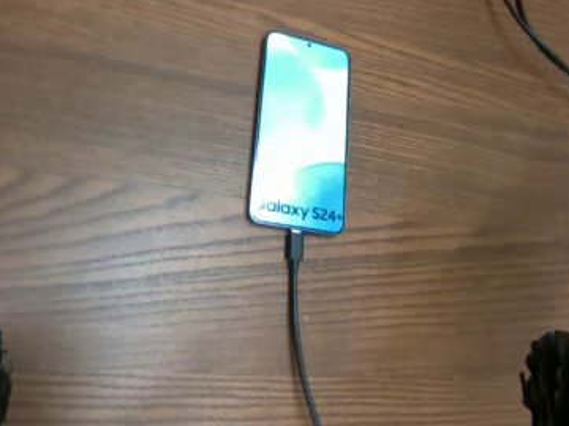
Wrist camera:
To be level with the phone located at (x=299, y=161), the gripper must still advance 28 cm.
Laterally, the phone located at (x=299, y=161) lies away from the gripper tips by 4 cm right.
